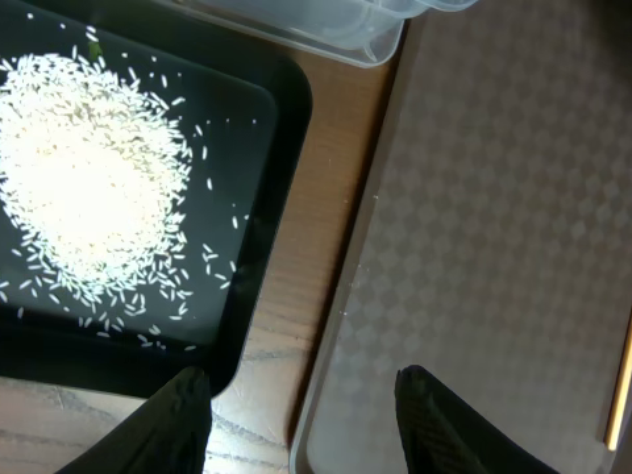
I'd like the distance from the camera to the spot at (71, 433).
246 mm

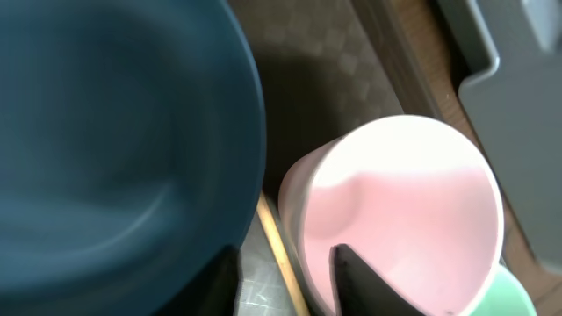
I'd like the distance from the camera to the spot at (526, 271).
213 mm

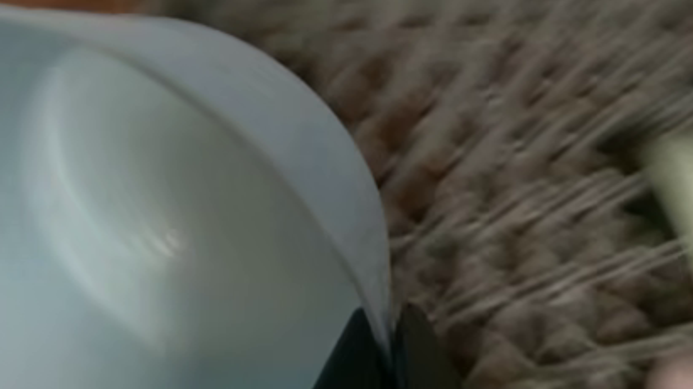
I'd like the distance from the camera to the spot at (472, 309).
379 mm

